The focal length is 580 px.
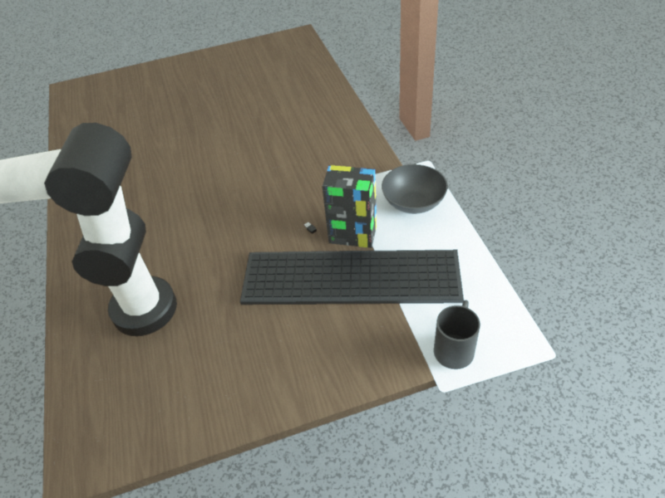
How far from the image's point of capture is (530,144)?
2.745 metres

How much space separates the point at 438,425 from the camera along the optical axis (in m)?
1.857

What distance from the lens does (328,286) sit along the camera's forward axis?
44.83 inches

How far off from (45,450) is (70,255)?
1.484ft

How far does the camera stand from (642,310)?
2086 mm

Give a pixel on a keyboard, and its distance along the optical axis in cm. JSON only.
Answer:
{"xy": [353, 277], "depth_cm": 114.9}

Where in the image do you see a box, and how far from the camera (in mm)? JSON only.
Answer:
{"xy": [350, 206], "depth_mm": 1139}

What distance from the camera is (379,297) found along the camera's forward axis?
3.660 feet

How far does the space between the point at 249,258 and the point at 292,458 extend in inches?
34.93

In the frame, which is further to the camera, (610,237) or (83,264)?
(610,237)

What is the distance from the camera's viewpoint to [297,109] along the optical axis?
1.575 meters

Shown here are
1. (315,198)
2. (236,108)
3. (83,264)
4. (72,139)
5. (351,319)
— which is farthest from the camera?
(236,108)

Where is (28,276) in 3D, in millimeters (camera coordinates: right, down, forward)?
(-1271, 116, 2421)

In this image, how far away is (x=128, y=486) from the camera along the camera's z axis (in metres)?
0.933

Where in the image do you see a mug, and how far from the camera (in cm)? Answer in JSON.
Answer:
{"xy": [456, 328], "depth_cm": 104.2}

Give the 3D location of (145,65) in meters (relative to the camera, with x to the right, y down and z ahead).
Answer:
(-0.581, -0.571, 1.795)

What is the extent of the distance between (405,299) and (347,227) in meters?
0.193

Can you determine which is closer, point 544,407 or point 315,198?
point 315,198

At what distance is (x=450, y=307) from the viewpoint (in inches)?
39.12

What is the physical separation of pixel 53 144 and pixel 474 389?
1.483 meters

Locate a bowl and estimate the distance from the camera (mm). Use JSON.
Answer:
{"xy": [414, 188], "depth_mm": 1324}
